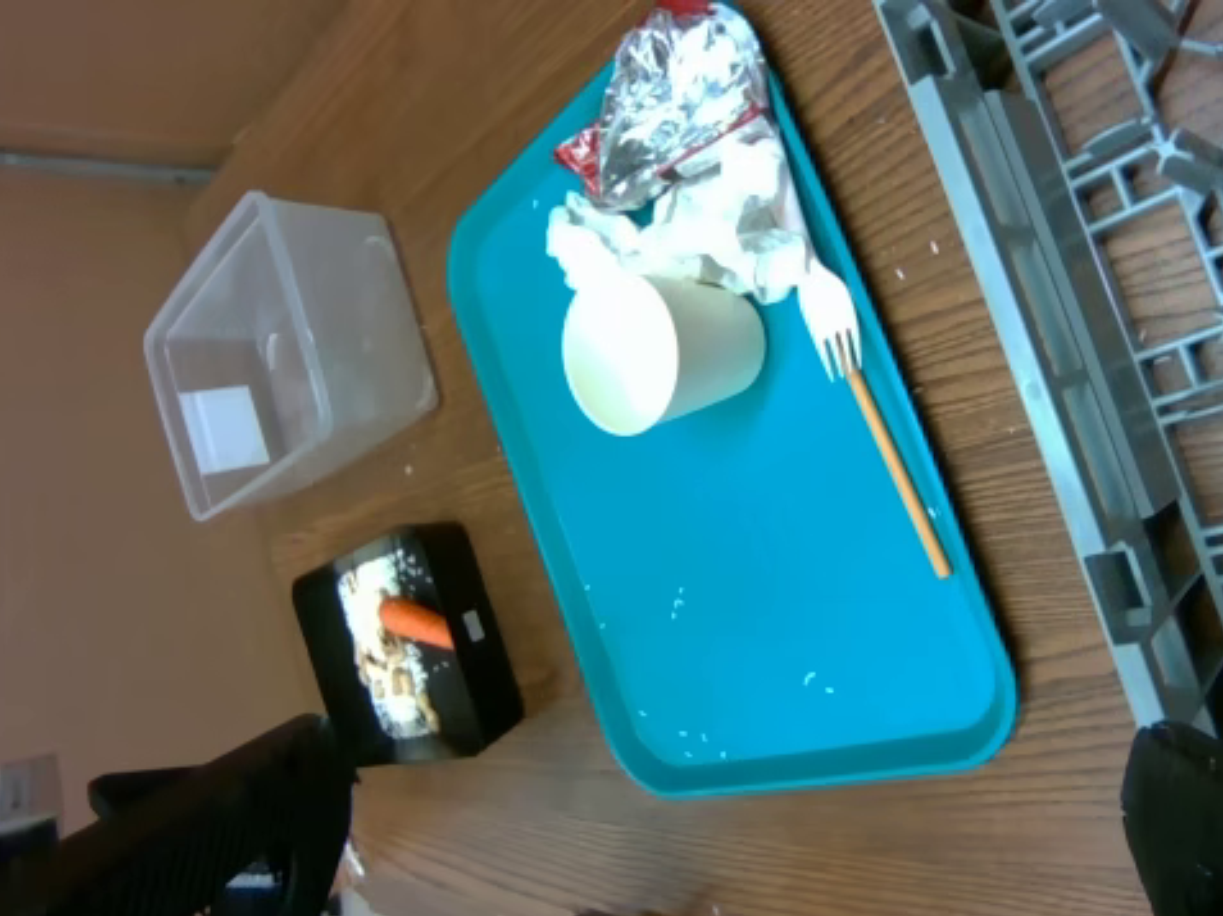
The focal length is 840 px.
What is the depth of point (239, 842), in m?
0.075
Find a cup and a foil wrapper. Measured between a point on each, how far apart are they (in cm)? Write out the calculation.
Cup: at (660, 334), depth ~ 37.0 cm
Foil wrapper: at (688, 62), depth ~ 39.7 cm
Gap across the image ~ 13.5 cm
Depth gap = 39.7 - 37.0 = 2.7 cm
Total distance = sqrt(gap across the image**2 + depth gap**2) = sqrt(13.5**2 + 2.7**2) = 13.8 cm
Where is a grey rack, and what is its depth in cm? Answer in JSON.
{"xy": [1162, 624], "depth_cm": 26.7}
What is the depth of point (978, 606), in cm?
37.8
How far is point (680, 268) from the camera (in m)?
0.426
